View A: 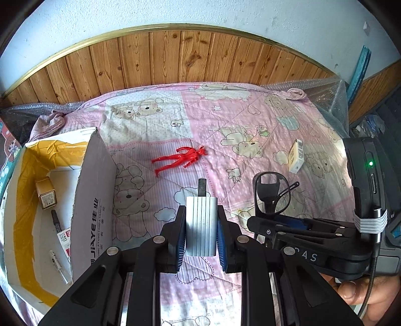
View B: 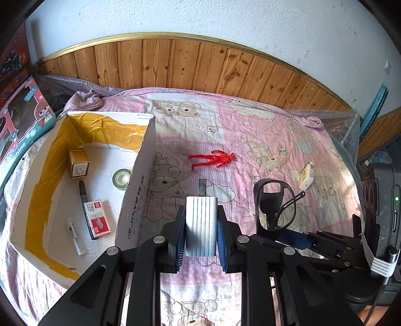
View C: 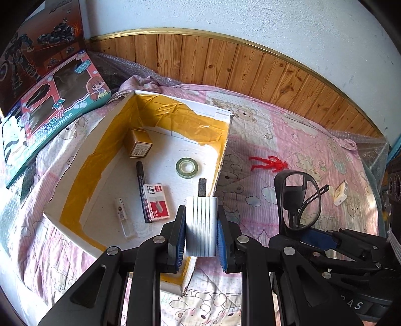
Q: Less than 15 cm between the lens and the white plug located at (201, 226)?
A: Yes
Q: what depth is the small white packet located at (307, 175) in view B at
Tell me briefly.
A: 36.6 cm from the camera.
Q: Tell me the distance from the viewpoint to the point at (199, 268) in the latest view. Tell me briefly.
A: About 23.7 cm.
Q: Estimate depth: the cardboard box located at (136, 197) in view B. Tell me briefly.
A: Roughly 22.0 cm from the viewpoint.
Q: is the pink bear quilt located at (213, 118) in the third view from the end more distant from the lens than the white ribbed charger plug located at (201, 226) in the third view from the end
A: Yes
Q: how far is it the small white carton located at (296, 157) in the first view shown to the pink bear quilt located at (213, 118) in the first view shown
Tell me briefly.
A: Approximately 24.6 cm.
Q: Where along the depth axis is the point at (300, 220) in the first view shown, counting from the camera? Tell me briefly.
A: Somewhere near 15.6 cm.
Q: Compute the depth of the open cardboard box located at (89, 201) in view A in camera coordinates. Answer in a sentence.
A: The open cardboard box located at (89, 201) in view A sits about 17.1 cm away.
